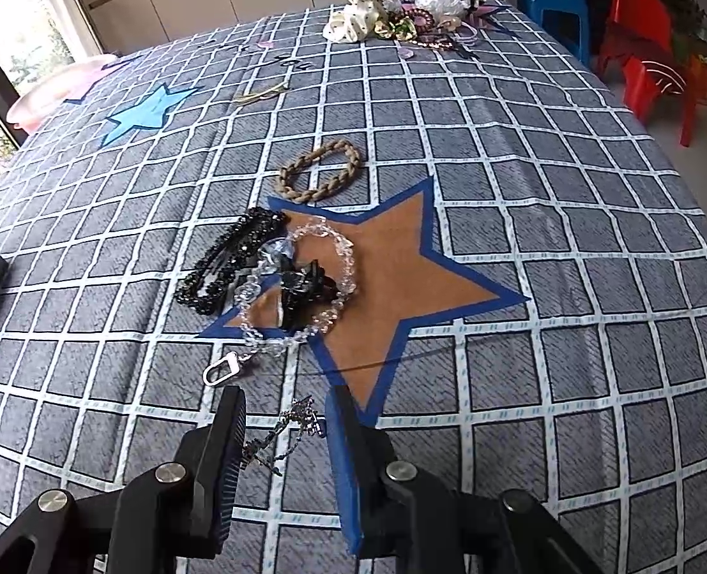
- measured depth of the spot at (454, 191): 0.232m
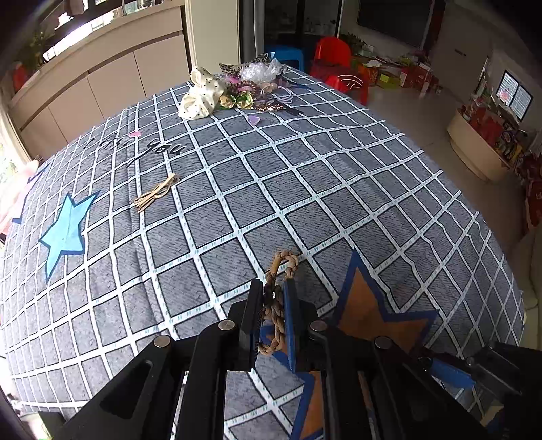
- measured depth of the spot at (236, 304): 0.095m
